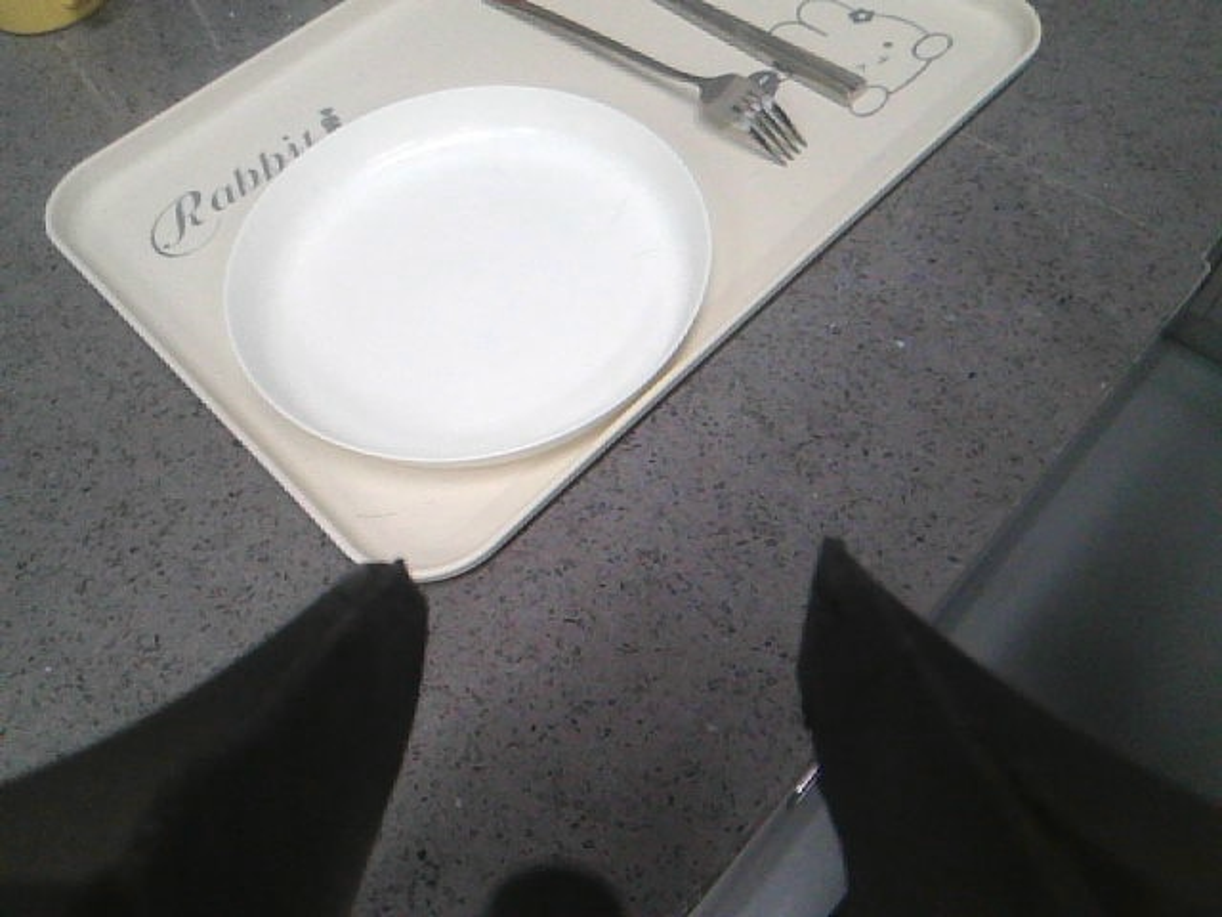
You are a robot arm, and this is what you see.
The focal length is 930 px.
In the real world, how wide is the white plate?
18.3 centimetres
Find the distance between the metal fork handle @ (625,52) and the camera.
43.6 centimetres
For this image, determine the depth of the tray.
40.4 centimetres
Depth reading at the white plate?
37.1 centimetres
